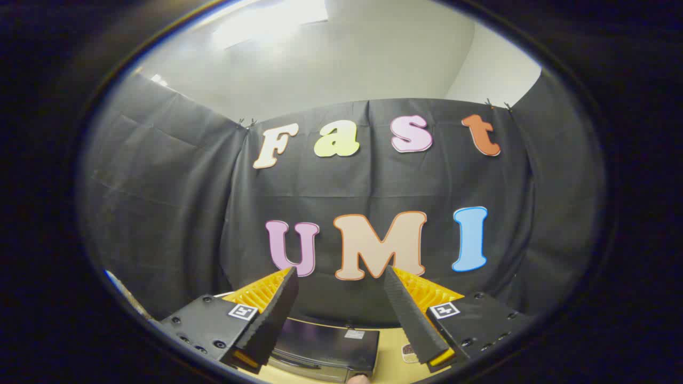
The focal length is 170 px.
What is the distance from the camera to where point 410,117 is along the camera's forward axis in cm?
72.6

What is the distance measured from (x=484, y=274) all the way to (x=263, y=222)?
3.450ft

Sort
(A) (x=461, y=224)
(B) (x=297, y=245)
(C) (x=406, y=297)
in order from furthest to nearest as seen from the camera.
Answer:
(B) (x=297, y=245)
(A) (x=461, y=224)
(C) (x=406, y=297)

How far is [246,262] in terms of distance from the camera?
2.498 feet

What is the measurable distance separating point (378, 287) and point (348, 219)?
34.0 centimetres

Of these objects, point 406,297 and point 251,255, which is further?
point 251,255

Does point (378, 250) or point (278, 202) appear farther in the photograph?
point (278, 202)

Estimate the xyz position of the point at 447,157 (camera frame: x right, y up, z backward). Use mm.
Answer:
(432, 202, -634)

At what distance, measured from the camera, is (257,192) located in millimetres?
842

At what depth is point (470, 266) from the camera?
508 mm

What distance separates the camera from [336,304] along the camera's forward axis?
0.625 metres

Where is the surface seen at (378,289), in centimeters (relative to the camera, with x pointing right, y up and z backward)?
(12.8, -41.0, -59.5)

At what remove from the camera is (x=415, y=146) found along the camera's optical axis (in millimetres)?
687

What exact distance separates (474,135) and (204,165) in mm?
1392

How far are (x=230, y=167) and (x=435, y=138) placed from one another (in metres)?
1.116

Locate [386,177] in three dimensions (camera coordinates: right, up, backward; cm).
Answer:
(16.3, 10.1, -68.7)

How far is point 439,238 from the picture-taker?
57.7 centimetres

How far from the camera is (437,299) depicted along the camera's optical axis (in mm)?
79

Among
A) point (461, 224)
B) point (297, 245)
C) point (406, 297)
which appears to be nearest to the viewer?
point (406, 297)

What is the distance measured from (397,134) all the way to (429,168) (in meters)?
0.236

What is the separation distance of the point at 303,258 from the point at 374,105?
3.071 feet

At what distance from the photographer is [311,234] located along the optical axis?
2.328 ft
